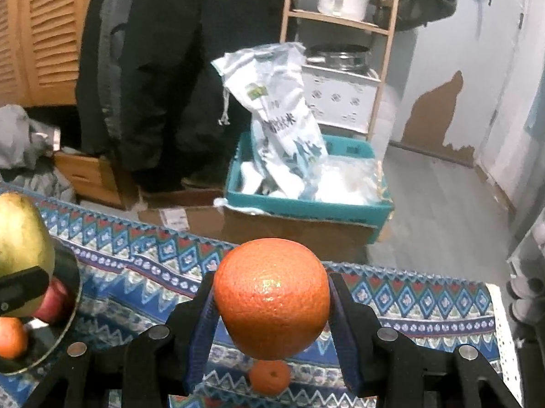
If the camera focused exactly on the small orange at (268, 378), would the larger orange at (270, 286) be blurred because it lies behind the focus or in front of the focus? In front of the focus
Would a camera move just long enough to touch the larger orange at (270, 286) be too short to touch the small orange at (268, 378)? Yes
